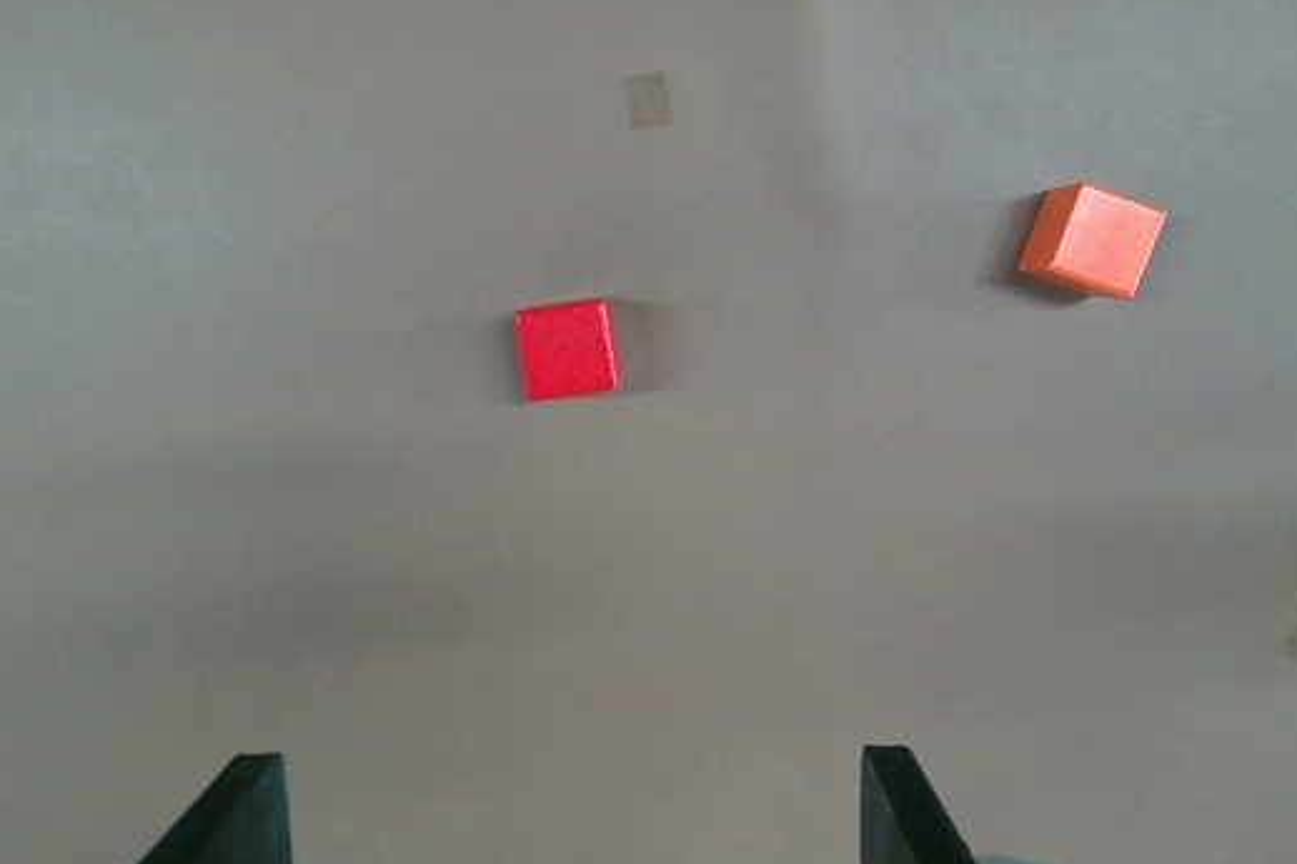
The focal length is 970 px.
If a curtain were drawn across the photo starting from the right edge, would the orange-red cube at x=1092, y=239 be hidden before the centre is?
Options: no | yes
yes
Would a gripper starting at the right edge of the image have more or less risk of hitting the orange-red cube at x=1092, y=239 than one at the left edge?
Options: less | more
more
